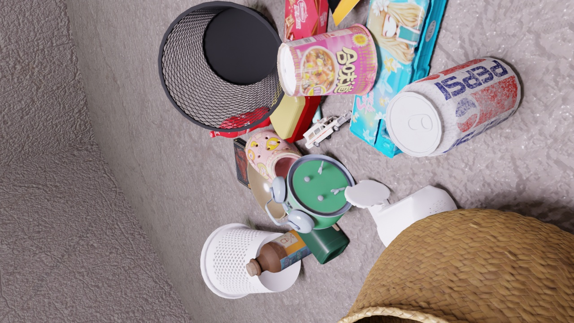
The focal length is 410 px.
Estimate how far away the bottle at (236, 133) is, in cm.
84.5
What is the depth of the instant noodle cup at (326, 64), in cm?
55.1
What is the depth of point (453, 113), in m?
0.39
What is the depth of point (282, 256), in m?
0.86
